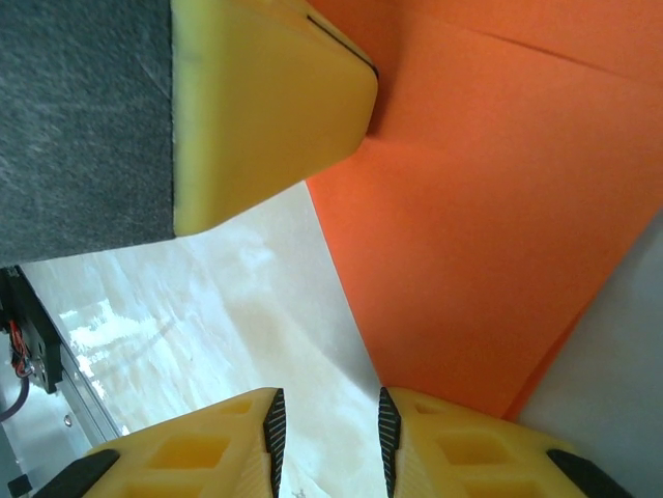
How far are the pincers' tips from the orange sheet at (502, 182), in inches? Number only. 2.4
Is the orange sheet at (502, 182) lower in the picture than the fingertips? no
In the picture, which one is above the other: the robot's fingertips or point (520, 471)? the robot's fingertips
